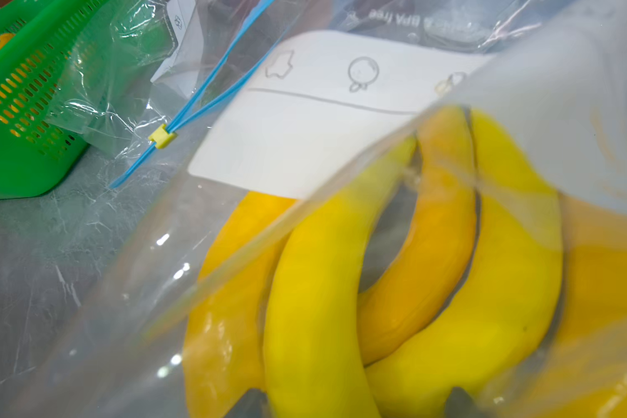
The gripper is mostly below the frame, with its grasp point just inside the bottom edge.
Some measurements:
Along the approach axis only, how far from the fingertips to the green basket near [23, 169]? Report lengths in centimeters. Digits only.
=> 23.0
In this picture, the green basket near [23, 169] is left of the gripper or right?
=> left
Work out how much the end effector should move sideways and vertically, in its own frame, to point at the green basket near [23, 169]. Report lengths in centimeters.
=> left 35.1, up 2.2
